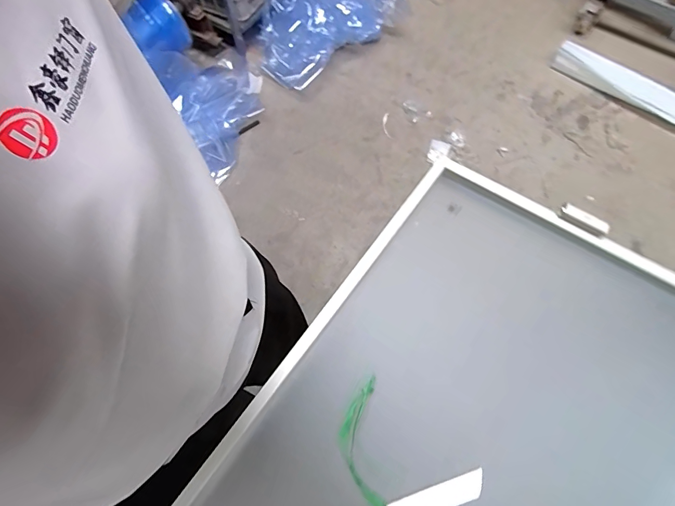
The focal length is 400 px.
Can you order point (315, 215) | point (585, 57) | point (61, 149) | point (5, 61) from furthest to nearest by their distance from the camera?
point (585, 57), point (315, 215), point (61, 149), point (5, 61)

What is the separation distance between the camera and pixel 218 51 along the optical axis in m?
1.817

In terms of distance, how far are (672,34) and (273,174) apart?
1.844m

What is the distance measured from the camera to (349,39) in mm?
1757

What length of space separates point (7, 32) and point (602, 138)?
1.910m

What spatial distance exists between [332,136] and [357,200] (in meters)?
0.326

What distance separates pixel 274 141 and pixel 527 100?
1096mm

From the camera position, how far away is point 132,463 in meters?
0.327

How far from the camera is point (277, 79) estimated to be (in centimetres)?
179.2

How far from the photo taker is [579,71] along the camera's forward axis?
172.1 centimetres

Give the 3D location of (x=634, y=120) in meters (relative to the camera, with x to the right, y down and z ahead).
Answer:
(1.226, -0.547, 1.658)

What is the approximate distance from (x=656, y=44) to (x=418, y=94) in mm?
1143

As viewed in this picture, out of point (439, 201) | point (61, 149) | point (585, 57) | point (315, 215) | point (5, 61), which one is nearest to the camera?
point (5, 61)

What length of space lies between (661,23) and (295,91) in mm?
1610

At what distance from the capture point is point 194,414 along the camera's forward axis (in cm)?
37.0

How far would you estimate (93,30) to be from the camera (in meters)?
0.225

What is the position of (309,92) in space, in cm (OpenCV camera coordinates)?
(-12.5, -71.1, 177.4)

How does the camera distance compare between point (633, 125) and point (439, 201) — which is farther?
point (633, 125)

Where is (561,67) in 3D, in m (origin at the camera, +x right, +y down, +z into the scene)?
(0.991, -0.819, 1.772)

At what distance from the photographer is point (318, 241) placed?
4.878 feet

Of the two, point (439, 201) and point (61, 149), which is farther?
point (439, 201)

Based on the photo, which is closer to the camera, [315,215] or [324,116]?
[315,215]

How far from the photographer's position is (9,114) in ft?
0.583
